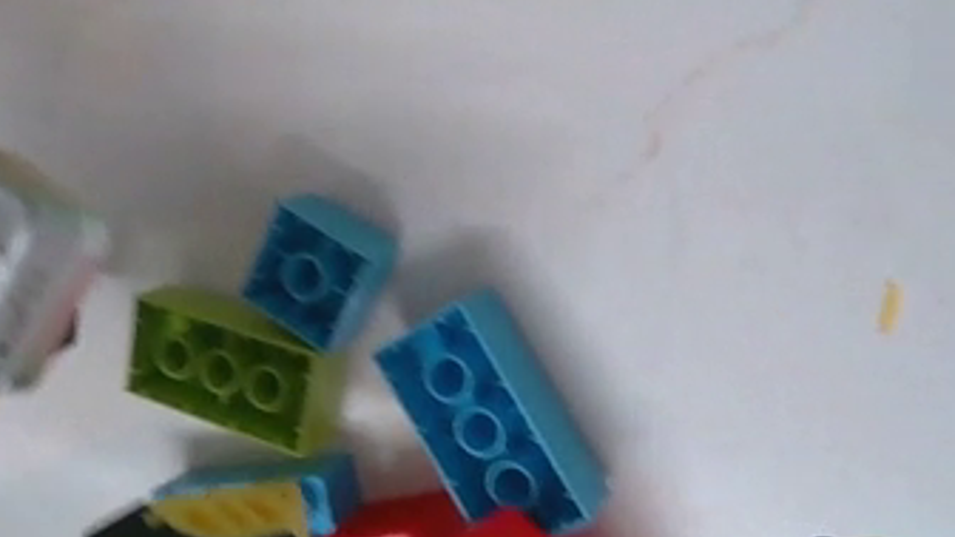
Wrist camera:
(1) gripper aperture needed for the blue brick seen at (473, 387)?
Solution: 4 centimetres
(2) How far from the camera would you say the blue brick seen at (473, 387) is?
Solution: 29 centimetres
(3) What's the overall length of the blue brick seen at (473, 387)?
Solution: 6 centimetres
